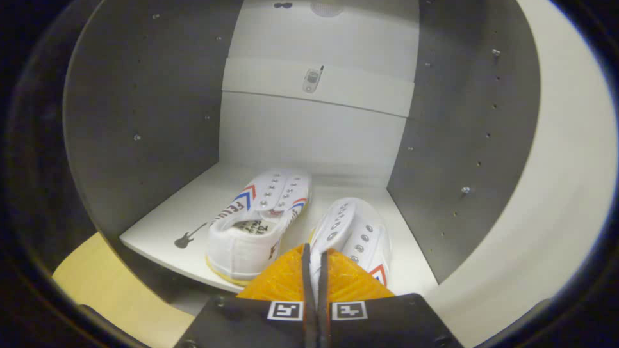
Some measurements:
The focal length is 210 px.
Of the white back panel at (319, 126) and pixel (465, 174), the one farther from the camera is the white back panel at (319, 126).
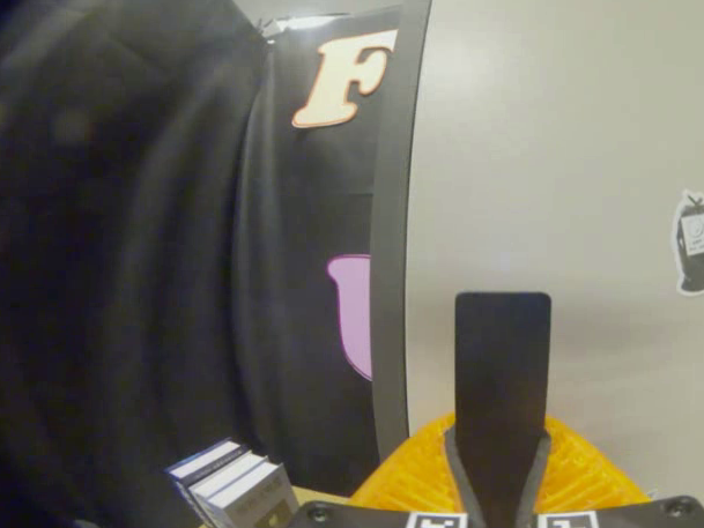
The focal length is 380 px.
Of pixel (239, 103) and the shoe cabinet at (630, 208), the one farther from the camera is pixel (239, 103).
